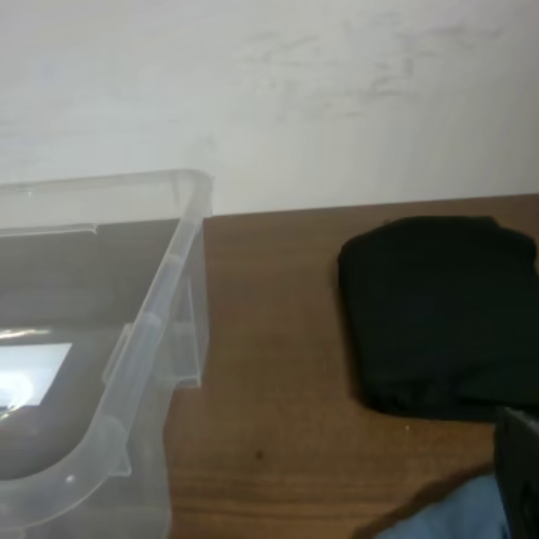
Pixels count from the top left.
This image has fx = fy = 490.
[request] how far from the black garment at pixel [472, 343] are the gripper tips right now
[reply] Estimated at 287 mm.
[request] Need the left-right offset of the blue-grey garment at pixel [469, 515] wrt the fingertips.
[reply] That's 115 mm right.
[request] How far forward of the tool tip is the blue-grey garment at pixel [469, 515], along the tool axis?
[reply] The blue-grey garment at pixel [469, 515] is 87 mm ahead.
